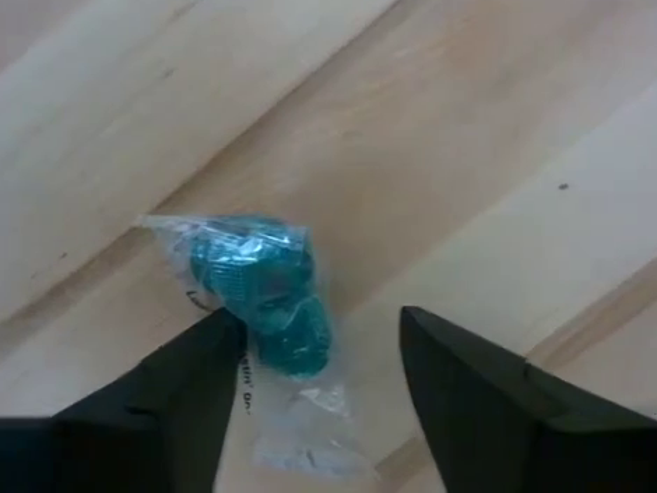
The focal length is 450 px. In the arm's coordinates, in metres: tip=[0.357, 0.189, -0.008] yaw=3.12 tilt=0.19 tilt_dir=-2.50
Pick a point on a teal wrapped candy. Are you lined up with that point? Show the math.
Teal wrapped candy: at (263, 292)
Spot straight below the gripper: (319, 324)
Error right in the image ≈ -0.015 m
Error up in the image ≈ 0.013 m
Image right, in the arm's axes = (cos(yaw), sin(yaw)) = (cos(3.12), sin(3.12)) = (-1.000, 0.022)
Image up, in the arm's axes = (-sin(yaw), cos(yaw)) = (-0.022, -1.000)
Move = error right * image right + error up * image up = -0.015 * (-1.000, 0.022) + 0.013 * (-0.022, -1.000) = (0.015, -0.013) m
New position = tip + move = (0.357, 0.189) + (0.015, -0.013) = (0.372, 0.176) m
Length of the move = sqrt(0.015^2 + (-0.013)^2) = 0.01985 m
Lined up (within 0.02 m)? 0.01985 < 0.02, so yes
